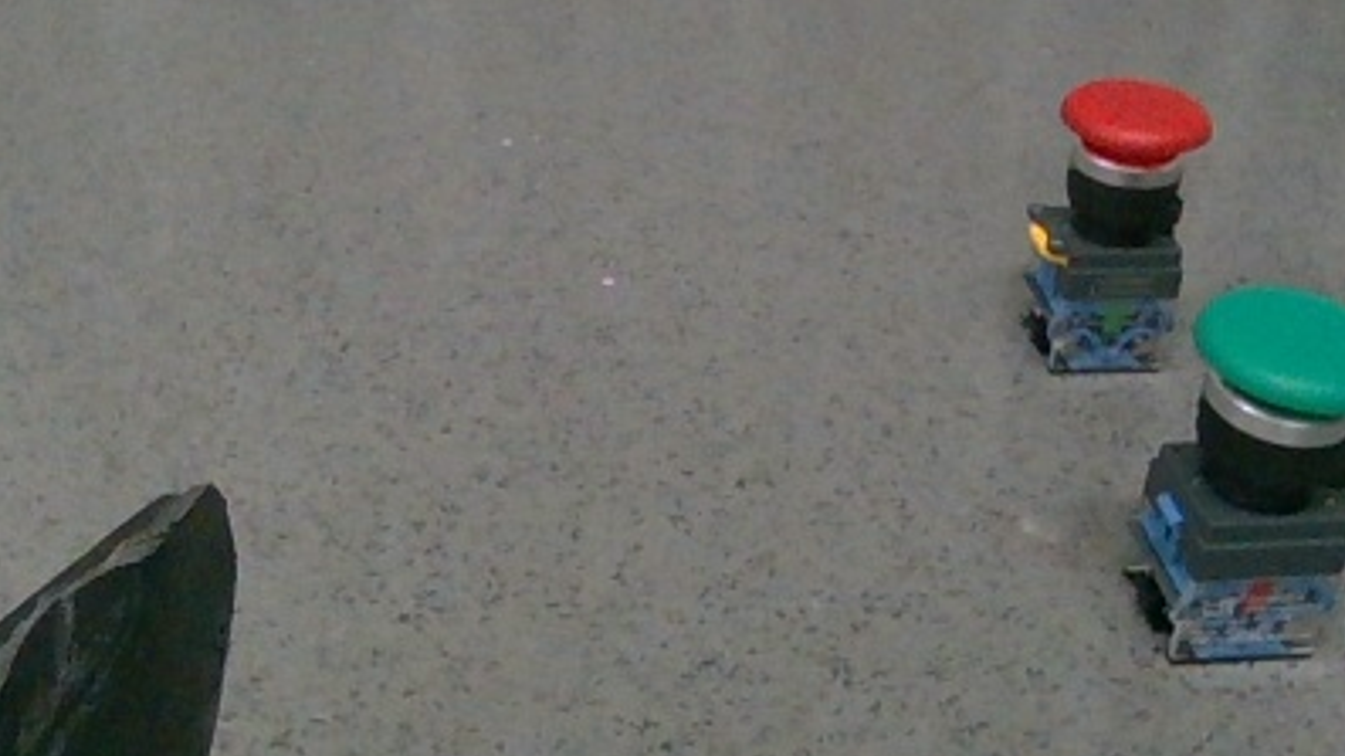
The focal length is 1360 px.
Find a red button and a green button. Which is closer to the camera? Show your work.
Red button: pixel (1129, 120), depth ≈ 34.8 cm
Green button: pixel (1302, 350), depth ≈ 25.9 cm
Comparison: 25.9 < 34.8
Closer: green button
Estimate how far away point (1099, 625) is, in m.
0.295
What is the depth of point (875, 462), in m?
0.344
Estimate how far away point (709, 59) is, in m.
0.578
